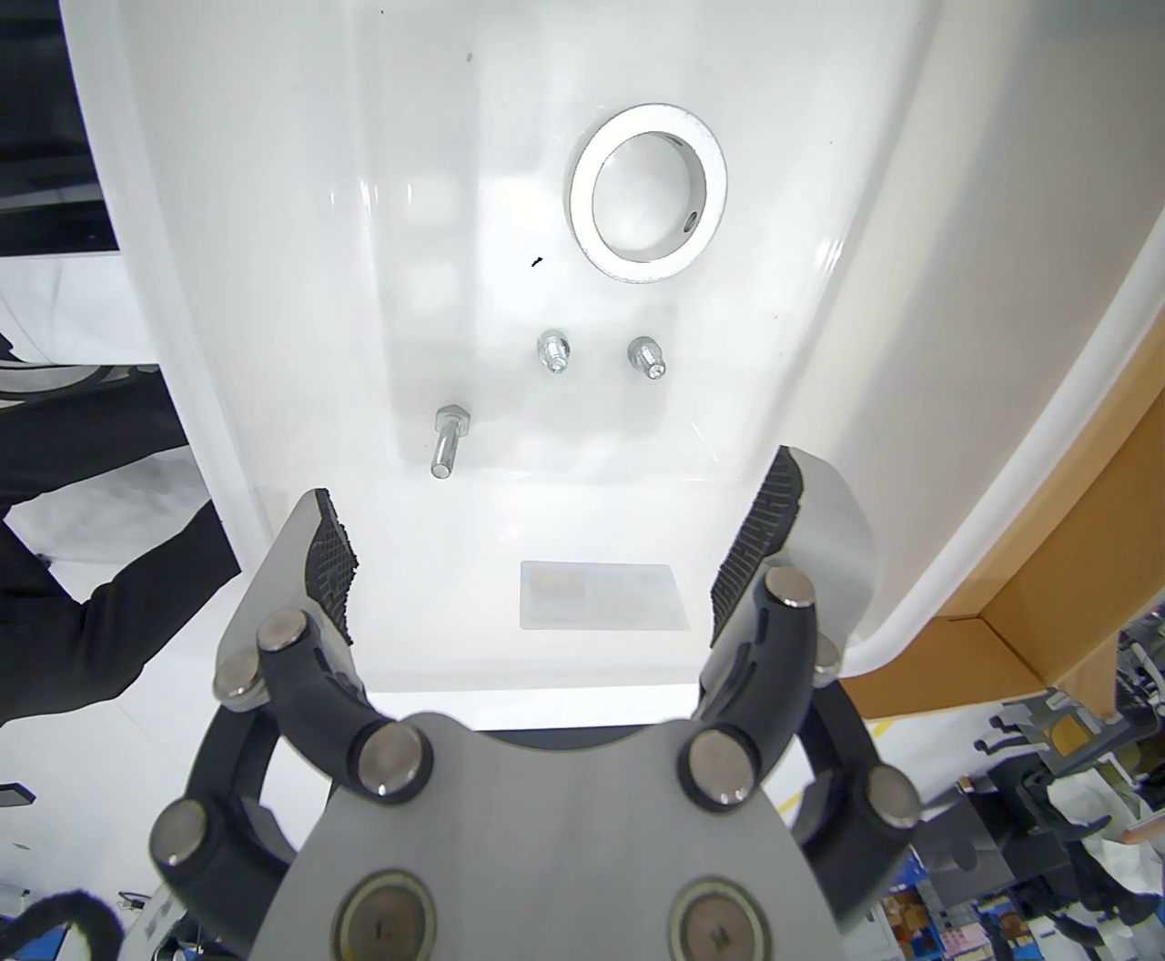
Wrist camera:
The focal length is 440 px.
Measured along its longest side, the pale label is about 62 mm.
